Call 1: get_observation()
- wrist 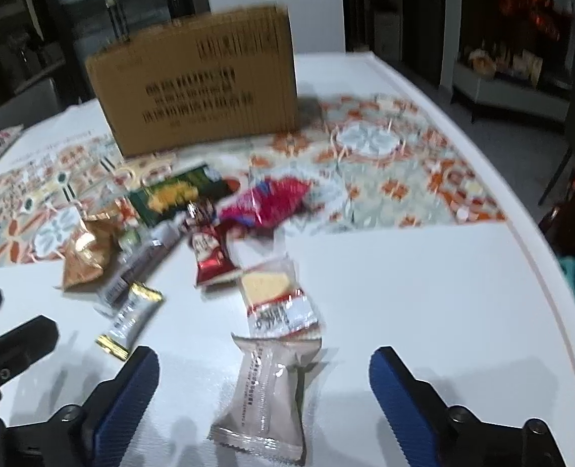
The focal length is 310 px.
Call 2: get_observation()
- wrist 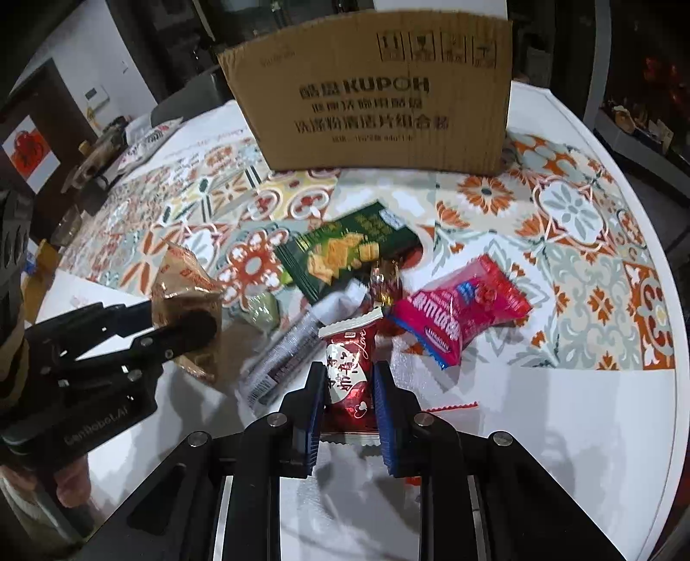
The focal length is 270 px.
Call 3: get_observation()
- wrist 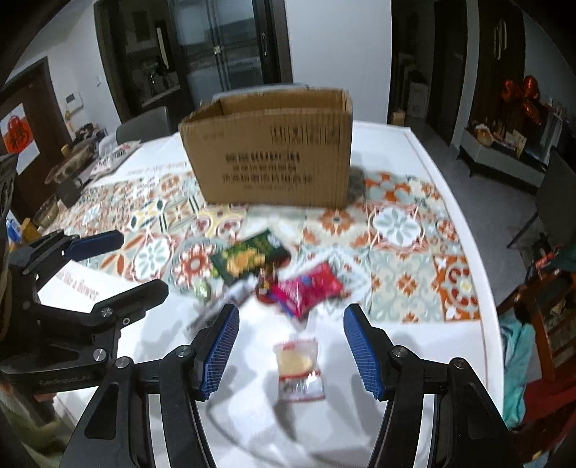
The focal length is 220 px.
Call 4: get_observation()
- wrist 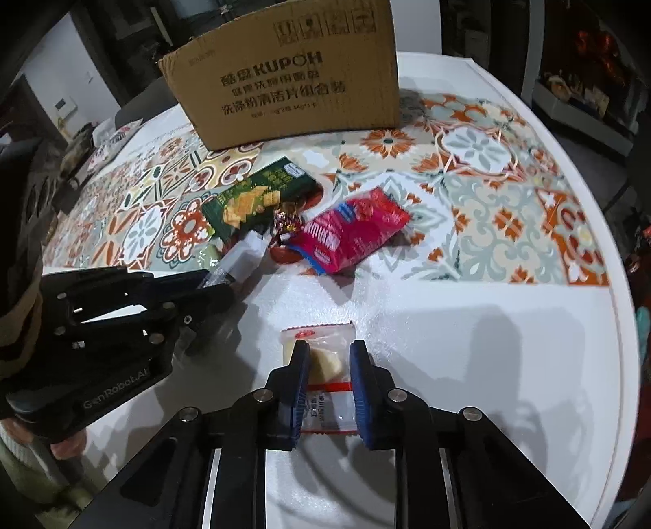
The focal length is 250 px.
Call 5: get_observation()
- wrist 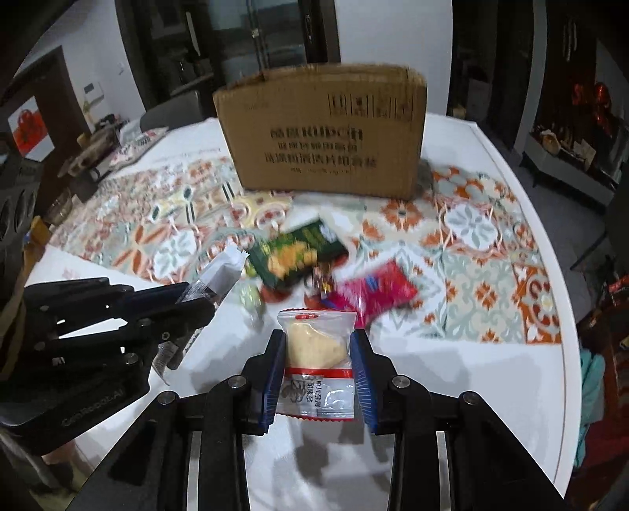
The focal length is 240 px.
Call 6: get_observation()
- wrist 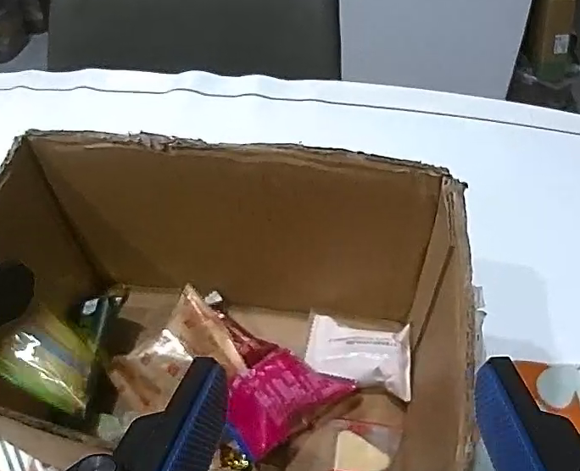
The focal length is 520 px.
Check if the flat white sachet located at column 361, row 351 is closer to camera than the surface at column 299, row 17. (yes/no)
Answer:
Yes.
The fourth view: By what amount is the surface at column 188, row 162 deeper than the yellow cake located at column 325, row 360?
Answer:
15.7 cm.
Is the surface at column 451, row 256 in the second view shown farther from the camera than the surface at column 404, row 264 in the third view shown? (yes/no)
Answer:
No.
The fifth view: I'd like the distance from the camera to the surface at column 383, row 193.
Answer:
27.8 cm.
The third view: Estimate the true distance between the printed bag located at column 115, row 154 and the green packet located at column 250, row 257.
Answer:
78.1 cm.
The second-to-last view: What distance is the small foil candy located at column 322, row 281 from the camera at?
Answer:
20.8 cm.
